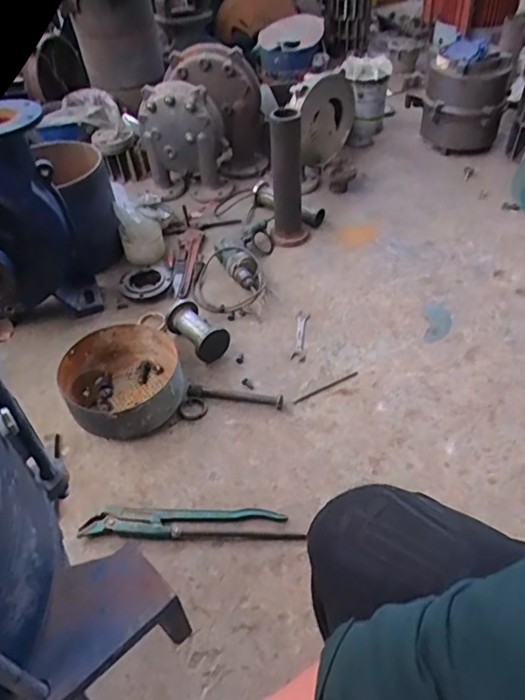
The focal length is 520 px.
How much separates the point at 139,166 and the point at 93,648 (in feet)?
5.516

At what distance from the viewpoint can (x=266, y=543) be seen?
0.921m

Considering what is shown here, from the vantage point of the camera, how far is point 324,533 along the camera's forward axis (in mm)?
510

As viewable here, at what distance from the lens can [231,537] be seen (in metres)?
0.934

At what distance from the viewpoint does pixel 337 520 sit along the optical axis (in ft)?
1.677

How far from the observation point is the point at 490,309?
1.322m

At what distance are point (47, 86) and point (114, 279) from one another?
1129 millimetres

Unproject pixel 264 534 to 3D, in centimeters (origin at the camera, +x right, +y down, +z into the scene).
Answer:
(0.3, 33.3, 93.2)

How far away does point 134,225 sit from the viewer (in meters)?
1.459

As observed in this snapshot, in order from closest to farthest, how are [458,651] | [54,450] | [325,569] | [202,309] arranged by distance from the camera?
[458,651] < [325,569] < [54,450] < [202,309]

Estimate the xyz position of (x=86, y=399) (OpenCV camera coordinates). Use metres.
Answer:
(-0.389, 0.109, 1.144)

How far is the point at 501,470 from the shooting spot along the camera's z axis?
1.001m

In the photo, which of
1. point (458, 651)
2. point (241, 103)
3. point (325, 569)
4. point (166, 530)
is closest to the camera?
point (458, 651)

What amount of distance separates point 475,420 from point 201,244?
35.32 inches

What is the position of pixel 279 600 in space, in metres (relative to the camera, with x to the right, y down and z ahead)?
(0.027, 0.414, 0.854)

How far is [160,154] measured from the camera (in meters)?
1.702

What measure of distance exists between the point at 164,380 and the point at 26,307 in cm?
42.8

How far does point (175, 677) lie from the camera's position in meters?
0.808

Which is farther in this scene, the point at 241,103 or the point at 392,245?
the point at 241,103

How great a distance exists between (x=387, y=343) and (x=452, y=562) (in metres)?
0.846

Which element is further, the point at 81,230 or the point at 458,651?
the point at 81,230

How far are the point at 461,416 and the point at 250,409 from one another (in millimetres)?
450

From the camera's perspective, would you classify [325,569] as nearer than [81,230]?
Yes
